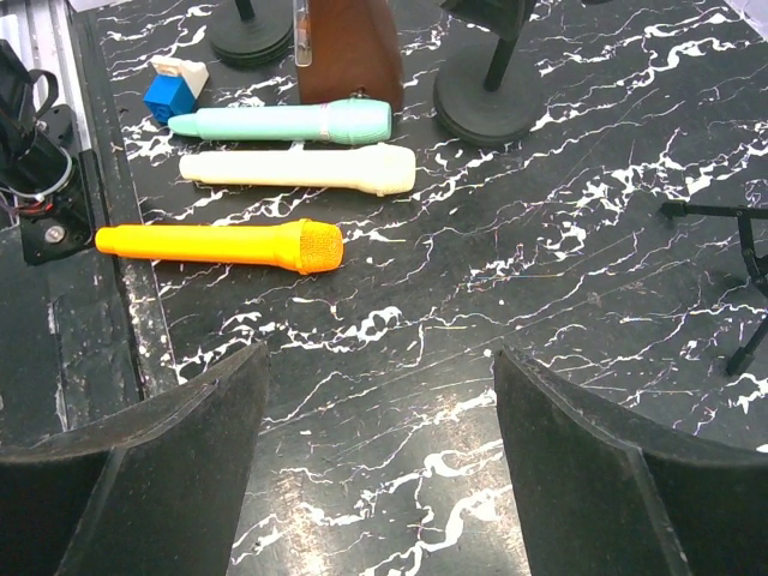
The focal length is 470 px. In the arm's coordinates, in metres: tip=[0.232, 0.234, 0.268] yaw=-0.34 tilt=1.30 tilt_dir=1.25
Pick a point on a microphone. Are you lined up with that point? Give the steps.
Microphone: at (305, 246)
Where the gripper would land if it went straight down: (397, 448)
Gap right in the picture ~ -0.077 m
Gap up in the picture ~ 0.158 m
Picture right, in the arm's axes = (cos(yaw), sin(yaw)) = (cos(-0.34), sin(-0.34)) = (0.943, -0.333)
Picture up, in the arm's axes = (-sin(yaw), cos(yaw)) = (0.333, 0.943)
Move = gap right * picture right + gap up * picture up = -0.077 * (0.943, -0.333) + 0.158 * (0.333, 0.943) = (-0.020, 0.175) m
Goal = tip + move = (0.232, 0.234) + (-0.020, 0.175) = (0.212, 0.409) m
Length of the move = sqrt((-0.020)**2 + 0.175**2) = 0.176 m
Lined up (within 0.02 m)? 0.176 >= 0.02, so no
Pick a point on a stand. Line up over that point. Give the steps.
Stand: at (737, 369)
Where the gripper would land if it went straight down: (397, 448)
Gap right in the picture ~ 0.275 m
Gap up in the picture ~ 0.058 m
Picture right, in the arm's axes = (cos(yaw), sin(yaw)) = (cos(-0.34), sin(-0.34)) = (0.943, -0.333)
Picture up, in the arm's axes = (-sin(yaw), cos(yaw)) = (0.333, 0.943)
Move = gap right * picture right + gap up * picture up = 0.275 * (0.943, -0.333) + 0.058 * (0.333, 0.943) = (0.279, -0.037) m
Goal = tip + move = (0.232, 0.234) + (0.279, -0.037) = (0.511, 0.197) m
Length of the move = sqrt(0.279**2 + (-0.037)**2) = 0.281 m
Lined up to begin with (within 0.02 m)? 0.281 >= 0.02, so no
